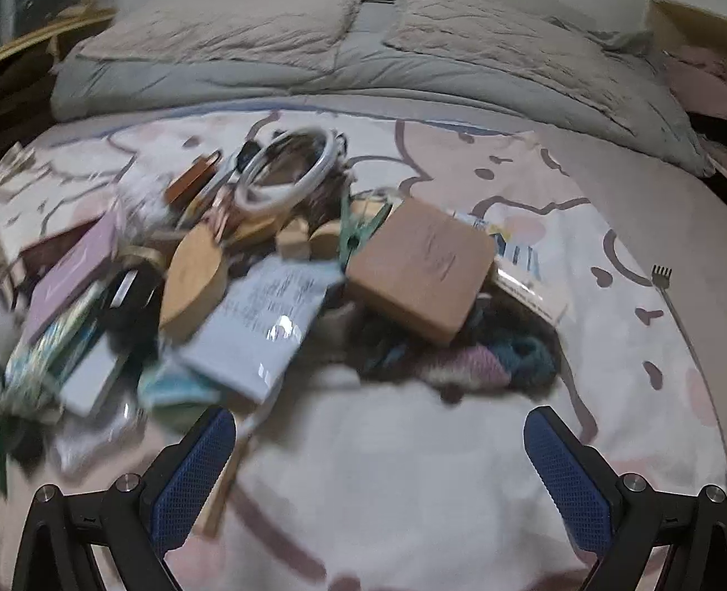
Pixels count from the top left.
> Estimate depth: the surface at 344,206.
Approx. 20.3 centimeters
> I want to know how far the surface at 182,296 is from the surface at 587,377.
Approx. 23.2 centimeters
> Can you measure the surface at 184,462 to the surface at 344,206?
Approx. 16.6 centimeters
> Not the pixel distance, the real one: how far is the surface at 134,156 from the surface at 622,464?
Approx. 57.4 centimeters
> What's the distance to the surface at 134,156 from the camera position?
Approx. 35.6 centimeters
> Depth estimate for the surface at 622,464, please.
Approx. 13.5 centimeters
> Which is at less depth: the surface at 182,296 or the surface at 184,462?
The surface at 184,462
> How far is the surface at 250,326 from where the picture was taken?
Approx. 15.3 centimeters
